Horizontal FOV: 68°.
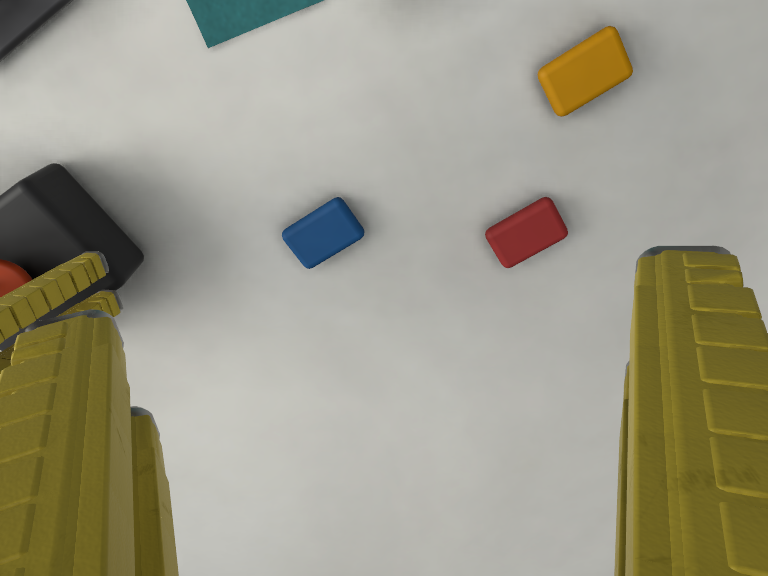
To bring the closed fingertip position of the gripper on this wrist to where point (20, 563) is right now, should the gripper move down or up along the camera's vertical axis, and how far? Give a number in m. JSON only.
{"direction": "down", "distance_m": 0.019}

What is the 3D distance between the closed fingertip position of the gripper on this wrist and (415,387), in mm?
413

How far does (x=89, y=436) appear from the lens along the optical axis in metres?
0.096

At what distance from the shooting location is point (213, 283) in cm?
49.3

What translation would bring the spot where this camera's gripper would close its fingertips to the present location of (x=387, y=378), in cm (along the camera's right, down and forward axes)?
(0.4, 7.0, 39.8)

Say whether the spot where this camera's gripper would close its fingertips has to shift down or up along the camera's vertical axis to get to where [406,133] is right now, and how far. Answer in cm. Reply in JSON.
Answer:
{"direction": "up", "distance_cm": 13.4}

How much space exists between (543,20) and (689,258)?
13.18 inches

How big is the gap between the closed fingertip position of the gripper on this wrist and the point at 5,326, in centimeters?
27.8

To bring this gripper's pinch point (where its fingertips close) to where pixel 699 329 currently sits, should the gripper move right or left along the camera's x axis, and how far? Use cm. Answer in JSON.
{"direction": "right", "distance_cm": 5.6}

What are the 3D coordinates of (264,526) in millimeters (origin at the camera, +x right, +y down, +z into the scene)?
(-133, 266, 638)

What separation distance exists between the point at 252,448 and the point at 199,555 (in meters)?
0.181

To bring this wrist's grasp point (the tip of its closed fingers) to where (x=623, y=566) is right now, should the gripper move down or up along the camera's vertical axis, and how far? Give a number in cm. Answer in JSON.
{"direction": "down", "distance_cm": 3.1}

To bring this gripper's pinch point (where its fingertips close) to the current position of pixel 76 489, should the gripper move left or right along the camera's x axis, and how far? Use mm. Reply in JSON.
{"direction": "left", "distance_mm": 45}

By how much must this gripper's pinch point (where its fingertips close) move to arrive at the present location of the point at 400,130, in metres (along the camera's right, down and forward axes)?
(0.014, -0.136, 0.289)

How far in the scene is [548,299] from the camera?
0.506 metres

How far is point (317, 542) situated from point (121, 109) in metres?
0.495

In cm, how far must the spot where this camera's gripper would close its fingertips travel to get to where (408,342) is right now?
38.2

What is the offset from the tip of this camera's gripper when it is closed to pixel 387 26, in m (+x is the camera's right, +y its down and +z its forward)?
(0.004, -0.200, 0.255)

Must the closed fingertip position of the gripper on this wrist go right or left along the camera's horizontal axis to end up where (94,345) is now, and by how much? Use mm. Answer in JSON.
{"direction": "left", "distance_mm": 61}

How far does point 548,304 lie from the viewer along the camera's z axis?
1.669 feet
